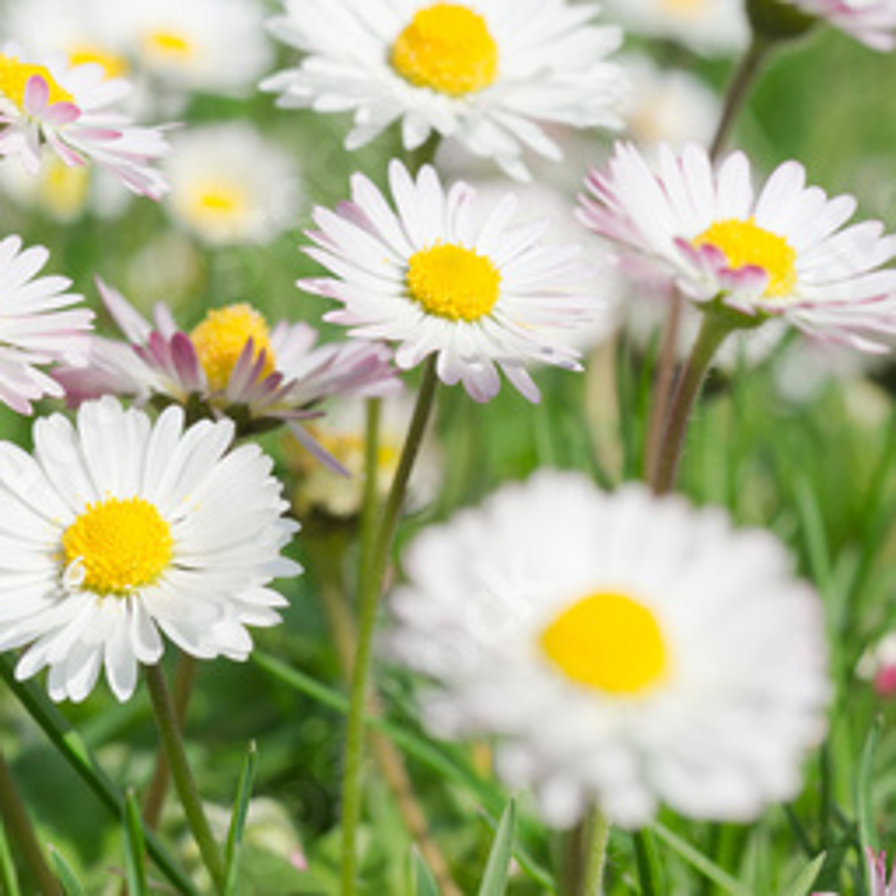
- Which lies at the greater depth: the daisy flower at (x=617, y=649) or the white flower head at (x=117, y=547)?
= white flower head
